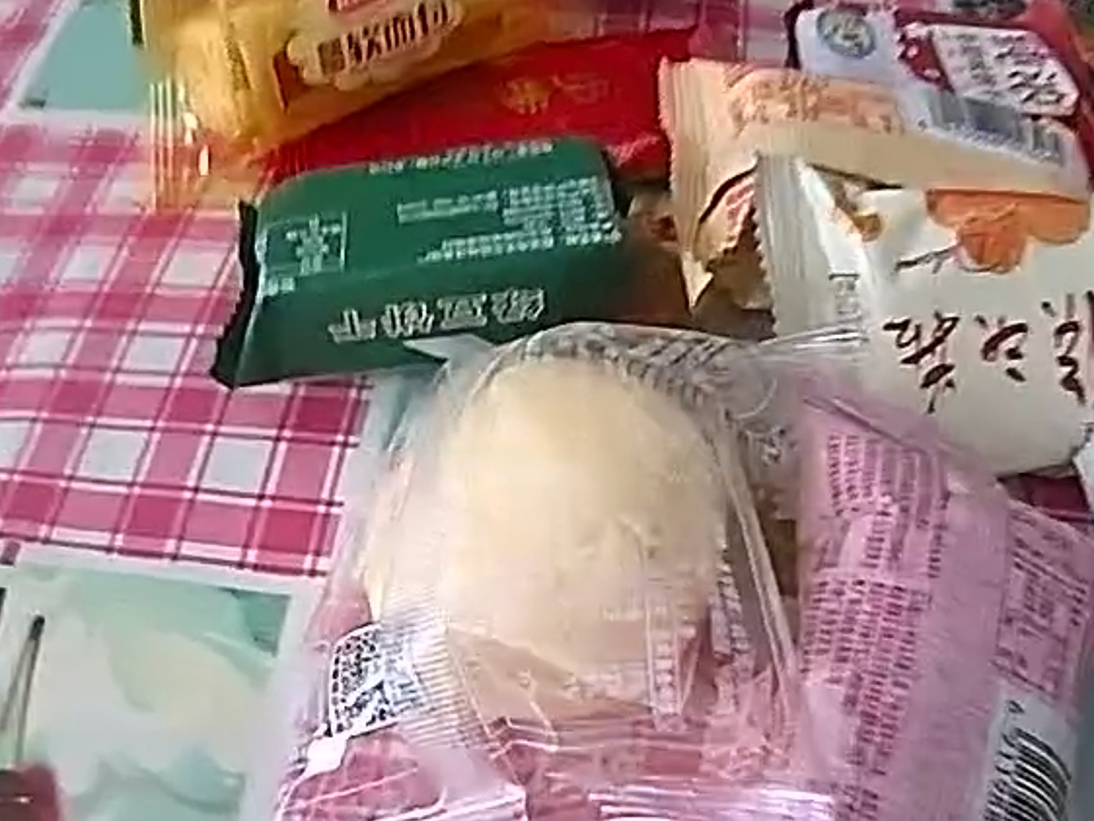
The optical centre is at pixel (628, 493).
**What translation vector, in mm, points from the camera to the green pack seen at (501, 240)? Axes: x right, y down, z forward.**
(-24, -53, 213)

